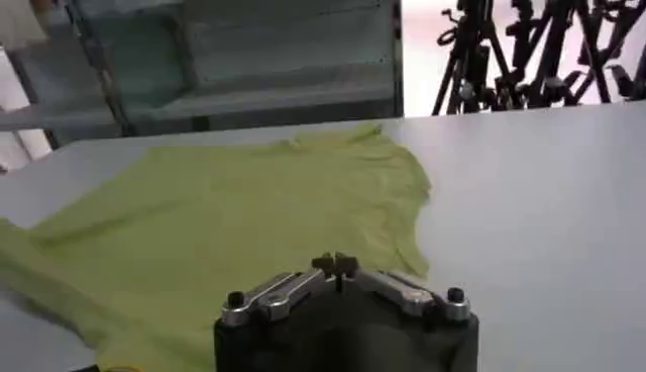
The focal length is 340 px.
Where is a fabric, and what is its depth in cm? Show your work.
Position in the image: (214, 217)
Edges: (59, 315), (411, 155)
Size in pixels = sqrt((411 - 59)^2 + (315 - 155)^2) = 387 px
Actual size ≈ 43.0 cm
Depth = focal length * actual size / size in pixels = 340 * 43.0 / 387 = 37.8 cm
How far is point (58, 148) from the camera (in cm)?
184.0
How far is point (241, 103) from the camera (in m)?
1.17
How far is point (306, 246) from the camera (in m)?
0.34
